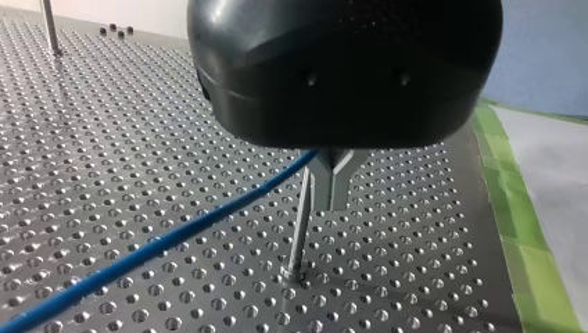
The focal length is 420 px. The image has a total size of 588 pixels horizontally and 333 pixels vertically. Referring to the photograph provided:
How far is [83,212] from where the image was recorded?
31.0 cm

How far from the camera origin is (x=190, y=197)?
0.343 meters

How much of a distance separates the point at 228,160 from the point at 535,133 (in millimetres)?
416

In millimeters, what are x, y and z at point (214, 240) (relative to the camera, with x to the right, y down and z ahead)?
(-61, 44, 304)

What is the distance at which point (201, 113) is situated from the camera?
47.4cm

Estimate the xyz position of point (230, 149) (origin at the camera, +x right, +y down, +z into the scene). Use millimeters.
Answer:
(-67, -30, 416)

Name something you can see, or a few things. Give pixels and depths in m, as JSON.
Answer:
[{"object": "post", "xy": [298, 235], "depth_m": 0.267}]

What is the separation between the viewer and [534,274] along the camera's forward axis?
321mm

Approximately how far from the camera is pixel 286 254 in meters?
0.302

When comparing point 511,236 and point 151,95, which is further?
point 151,95

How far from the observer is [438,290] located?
0.292 m

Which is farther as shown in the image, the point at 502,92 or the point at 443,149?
the point at 502,92

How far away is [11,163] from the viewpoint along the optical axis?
1.151 ft

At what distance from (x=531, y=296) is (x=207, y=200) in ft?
0.833

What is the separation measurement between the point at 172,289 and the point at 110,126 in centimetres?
22.7

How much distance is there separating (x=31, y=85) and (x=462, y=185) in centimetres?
47.9

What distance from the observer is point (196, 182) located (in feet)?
1.202
